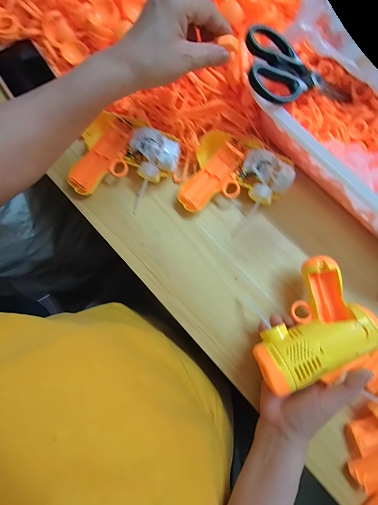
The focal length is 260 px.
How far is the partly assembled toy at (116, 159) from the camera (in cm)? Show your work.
Edges: (71, 167), (176, 167)
Physical size ≈ 14.9 cm
Size in the image = 176 - 71 = 105 px
Distance from the camera = focal length · physical size / size in the image = 260 · 14.9 / 105 = 36.9 cm
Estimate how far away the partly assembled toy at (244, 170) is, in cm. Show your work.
Edges: (180, 185), (292, 184)
Physical size ≈ 15.7 cm
Size in the image = √((292 - 180)² + (185 - 184)²) = 112 px
Distance from the camera = focal length · physical size / size in the image = 260 · 15.7 / 112 = 36.4 cm
